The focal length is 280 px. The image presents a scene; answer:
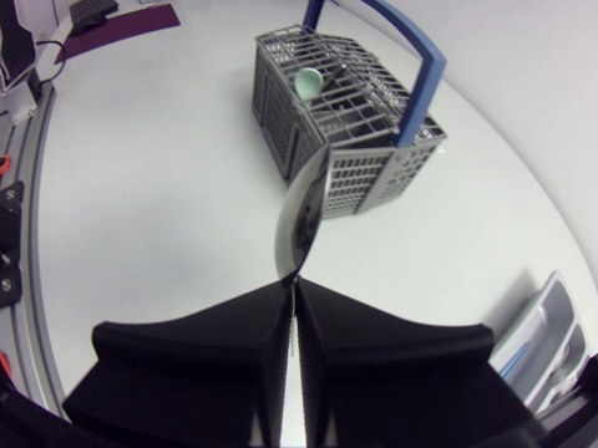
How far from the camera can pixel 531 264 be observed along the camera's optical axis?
349 millimetres

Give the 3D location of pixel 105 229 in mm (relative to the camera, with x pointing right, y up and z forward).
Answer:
(-218, -9, 267)

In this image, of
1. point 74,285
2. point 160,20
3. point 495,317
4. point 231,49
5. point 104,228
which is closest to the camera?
point 74,285

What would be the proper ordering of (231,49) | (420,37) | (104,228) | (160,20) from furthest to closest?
(160,20)
(231,49)
(104,228)
(420,37)

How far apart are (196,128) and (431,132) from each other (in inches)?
11.85

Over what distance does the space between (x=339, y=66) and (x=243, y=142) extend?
16.1 cm

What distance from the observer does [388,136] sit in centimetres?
22.8

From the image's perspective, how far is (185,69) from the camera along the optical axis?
433mm

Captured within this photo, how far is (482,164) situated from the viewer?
44.4cm

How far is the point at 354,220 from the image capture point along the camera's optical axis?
1.080 feet

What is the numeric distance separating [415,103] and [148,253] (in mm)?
286

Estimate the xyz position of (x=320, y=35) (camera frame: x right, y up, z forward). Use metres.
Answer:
(0.030, 0.256, 0.324)

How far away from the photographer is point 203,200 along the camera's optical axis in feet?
1.010

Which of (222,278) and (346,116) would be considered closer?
(346,116)

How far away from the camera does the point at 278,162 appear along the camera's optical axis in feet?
1.113

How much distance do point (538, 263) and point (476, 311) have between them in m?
0.202

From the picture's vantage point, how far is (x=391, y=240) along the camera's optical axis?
1.066 feet

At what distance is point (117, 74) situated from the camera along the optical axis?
40.6 cm

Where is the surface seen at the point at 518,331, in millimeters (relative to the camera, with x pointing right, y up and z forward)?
(246, -125, 230)

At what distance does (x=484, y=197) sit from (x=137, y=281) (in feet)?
1.654

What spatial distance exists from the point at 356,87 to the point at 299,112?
0.077 meters

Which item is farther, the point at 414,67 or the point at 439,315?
the point at 414,67

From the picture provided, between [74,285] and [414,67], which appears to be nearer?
[74,285]
